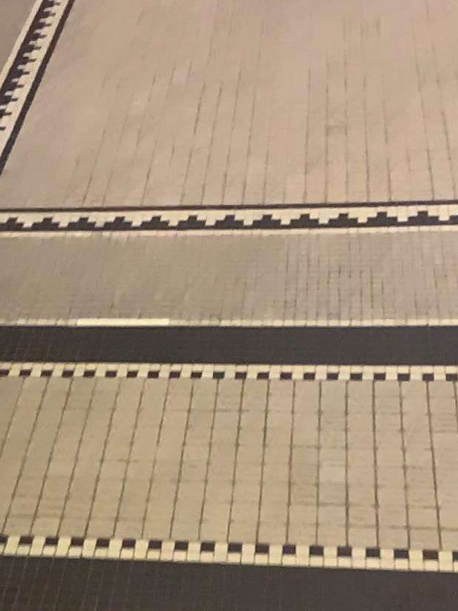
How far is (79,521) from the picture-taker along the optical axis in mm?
1787

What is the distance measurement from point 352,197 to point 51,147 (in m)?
0.74

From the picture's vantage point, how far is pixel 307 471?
6.12 feet

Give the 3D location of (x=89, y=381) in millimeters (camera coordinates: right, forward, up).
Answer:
(-246, 2086, -135)

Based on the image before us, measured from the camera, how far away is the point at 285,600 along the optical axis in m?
1.66

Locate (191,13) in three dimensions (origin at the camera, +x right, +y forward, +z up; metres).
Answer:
(-0.11, 3.51, 0.83)

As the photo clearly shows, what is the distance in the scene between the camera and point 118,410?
2017 millimetres

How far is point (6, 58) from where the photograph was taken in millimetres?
3318

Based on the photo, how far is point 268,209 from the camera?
101 inches

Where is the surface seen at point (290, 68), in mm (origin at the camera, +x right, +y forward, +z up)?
(154, 3139, 598)

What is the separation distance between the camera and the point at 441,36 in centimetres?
326

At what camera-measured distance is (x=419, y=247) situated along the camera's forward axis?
7.92 ft

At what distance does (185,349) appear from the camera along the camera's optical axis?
2155mm
